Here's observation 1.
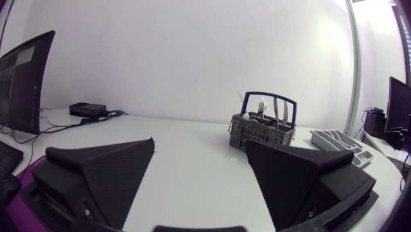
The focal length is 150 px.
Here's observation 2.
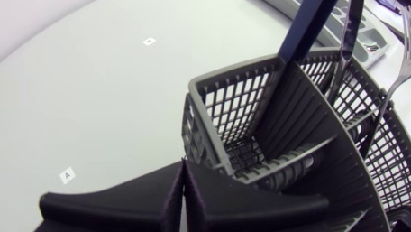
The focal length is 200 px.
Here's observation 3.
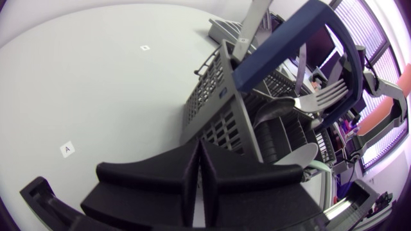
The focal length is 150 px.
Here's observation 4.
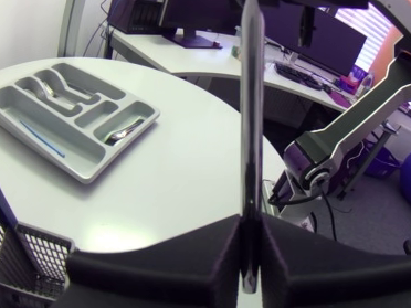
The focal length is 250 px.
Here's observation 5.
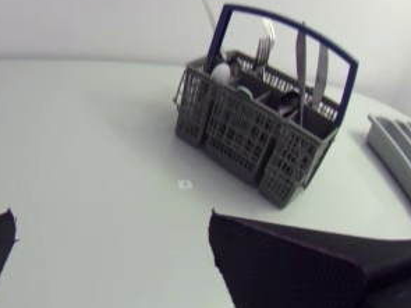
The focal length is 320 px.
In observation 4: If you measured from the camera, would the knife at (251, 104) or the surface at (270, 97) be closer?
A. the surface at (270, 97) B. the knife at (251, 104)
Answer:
B
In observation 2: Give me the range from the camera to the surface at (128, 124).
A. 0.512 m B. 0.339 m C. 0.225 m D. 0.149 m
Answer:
C
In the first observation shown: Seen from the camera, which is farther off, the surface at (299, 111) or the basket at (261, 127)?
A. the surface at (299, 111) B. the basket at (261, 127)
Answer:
A
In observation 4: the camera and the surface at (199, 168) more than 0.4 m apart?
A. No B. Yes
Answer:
B
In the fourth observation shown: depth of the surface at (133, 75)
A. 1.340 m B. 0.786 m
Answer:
B
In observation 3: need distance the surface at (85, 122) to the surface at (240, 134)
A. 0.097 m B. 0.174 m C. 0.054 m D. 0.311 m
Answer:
B
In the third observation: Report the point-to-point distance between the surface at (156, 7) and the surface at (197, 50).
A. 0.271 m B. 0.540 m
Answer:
A
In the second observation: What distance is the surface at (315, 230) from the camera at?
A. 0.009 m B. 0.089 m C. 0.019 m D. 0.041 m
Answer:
D
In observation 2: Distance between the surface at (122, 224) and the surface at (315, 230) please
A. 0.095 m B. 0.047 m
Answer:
B
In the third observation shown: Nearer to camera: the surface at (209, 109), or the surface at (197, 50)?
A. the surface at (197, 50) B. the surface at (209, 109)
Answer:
B
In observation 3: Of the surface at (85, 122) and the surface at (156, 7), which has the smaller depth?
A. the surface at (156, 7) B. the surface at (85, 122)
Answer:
B
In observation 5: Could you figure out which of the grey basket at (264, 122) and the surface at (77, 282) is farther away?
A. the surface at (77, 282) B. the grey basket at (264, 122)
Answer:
B
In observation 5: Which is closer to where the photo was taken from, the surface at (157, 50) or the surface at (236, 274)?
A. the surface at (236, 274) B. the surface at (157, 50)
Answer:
A
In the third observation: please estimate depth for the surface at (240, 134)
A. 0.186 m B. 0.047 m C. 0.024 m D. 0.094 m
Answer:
D
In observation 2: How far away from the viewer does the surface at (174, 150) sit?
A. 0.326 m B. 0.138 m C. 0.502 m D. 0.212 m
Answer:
D
